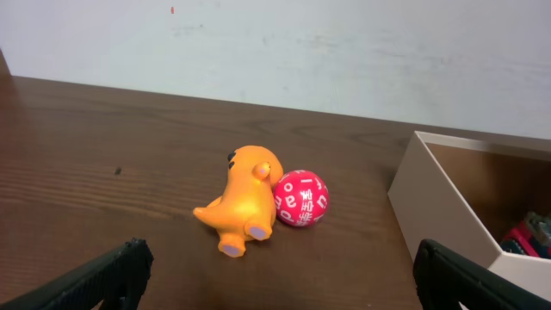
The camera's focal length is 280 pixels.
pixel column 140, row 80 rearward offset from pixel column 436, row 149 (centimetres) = 24.0
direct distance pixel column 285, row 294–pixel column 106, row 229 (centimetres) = 19.7
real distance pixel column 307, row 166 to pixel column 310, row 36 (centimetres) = 26.4
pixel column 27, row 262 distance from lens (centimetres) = 25.1
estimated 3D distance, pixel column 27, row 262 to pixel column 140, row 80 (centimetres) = 43.0
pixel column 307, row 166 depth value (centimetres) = 43.5
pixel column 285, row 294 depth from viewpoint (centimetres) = 25.6
